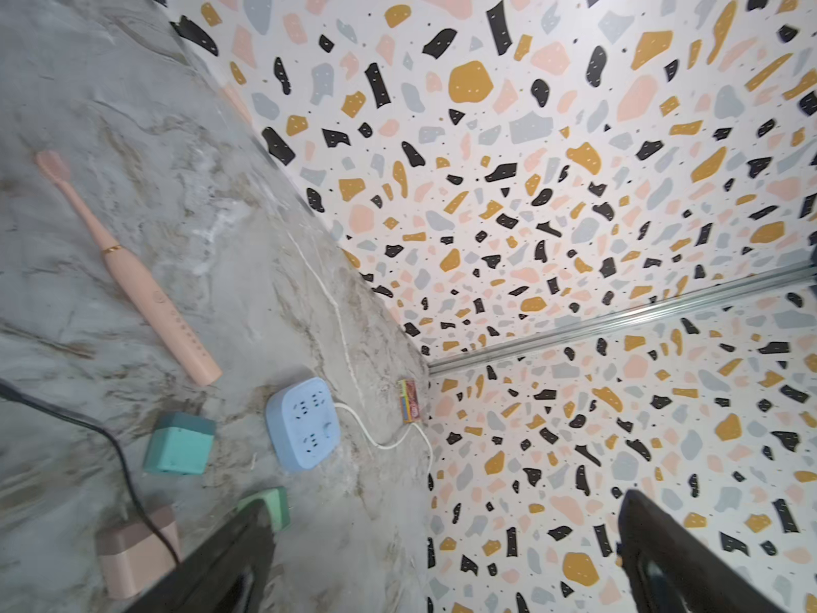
If this photo were cut into a left photo and a right photo, which one, left or right, would the teal charger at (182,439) mostly fit into?
Answer: Left.
From the camera's view, which side of the teal charger, left or right, is farther from the gripper?
Answer: Left.
